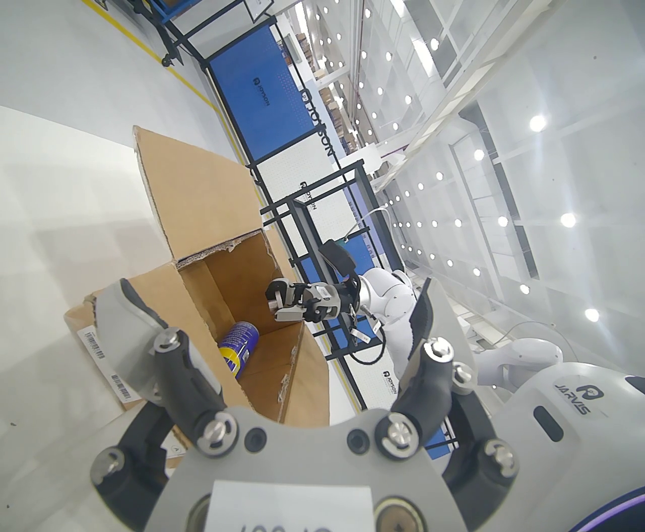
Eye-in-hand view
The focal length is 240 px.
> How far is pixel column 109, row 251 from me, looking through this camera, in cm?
33.4 centimeters
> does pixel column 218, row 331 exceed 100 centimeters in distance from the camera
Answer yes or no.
no
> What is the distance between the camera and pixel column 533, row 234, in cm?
405.8 centimeters
